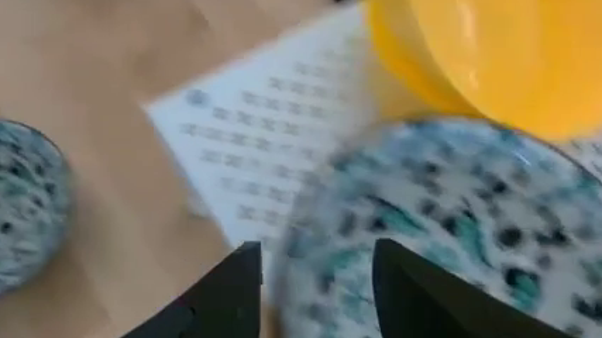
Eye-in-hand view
1. How far away does point [107, 241] sit from the point where this was shot? Answer in a sentence.
The depth is 0.318 meters.
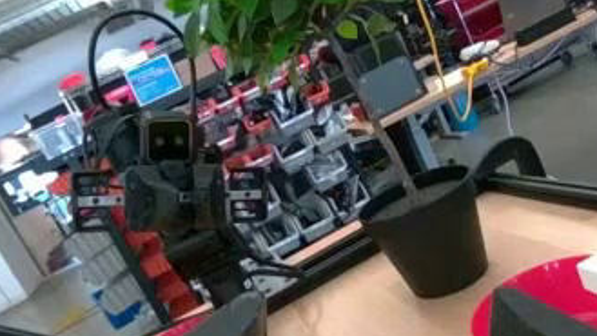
2. How far away does point [383, 304] sit from the point where this was shot? Answer in a sentence.
The depth is 0.601 meters.
